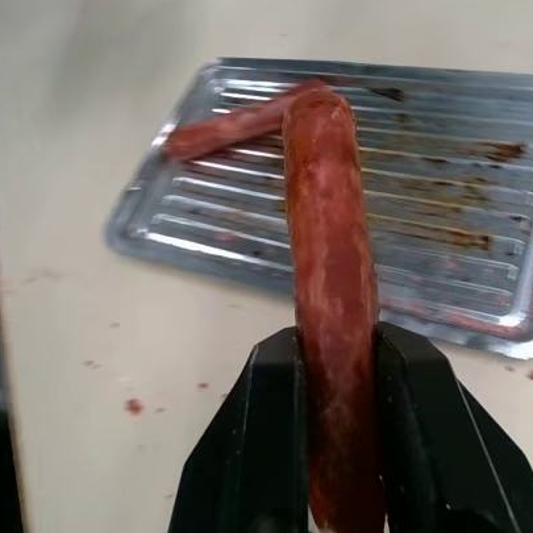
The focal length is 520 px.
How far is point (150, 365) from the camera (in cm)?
25.5
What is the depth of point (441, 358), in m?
0.080
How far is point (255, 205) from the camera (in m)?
0.261
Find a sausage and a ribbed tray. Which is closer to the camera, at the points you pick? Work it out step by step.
Sausage: at (336, 291), depth: about 8.6 cm
Ribbed tray: at (479, 159), depth: about 23.9 cm
Depths: 8.6 < 23.9
Answer: sausage
